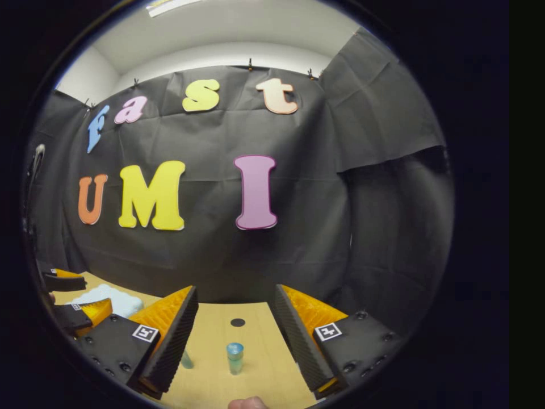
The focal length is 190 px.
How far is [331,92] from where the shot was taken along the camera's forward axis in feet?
2.546

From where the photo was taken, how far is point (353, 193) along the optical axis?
0.801 meters

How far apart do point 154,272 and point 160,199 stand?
14.85 inches

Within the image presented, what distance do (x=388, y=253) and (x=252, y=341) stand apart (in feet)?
2.019

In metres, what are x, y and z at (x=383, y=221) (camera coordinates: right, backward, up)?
(0.449, -0.648, -0.063)

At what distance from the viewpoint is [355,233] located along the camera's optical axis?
30.88 inches

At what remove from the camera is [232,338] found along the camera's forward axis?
0.472 metres

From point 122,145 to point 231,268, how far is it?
33.32 inches

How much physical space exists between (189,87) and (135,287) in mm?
1185

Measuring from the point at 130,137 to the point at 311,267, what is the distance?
3.566ft

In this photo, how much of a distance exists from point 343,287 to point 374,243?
1.003 ft

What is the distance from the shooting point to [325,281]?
30.65 inches

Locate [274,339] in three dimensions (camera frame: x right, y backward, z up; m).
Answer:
(0.038, -0.487, -0.521)

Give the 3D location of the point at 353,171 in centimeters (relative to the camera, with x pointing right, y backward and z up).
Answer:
(37.8, -79.0, 17.6)

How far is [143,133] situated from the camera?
667 millimetres

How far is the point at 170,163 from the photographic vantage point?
2.245 ft

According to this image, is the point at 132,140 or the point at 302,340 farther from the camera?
the point at 132,140

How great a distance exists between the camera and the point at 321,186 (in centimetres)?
78.6

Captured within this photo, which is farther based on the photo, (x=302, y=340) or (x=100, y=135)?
(x=100, y=135)

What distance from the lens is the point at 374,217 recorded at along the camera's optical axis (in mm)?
690

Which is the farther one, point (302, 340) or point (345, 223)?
point (345, 223)
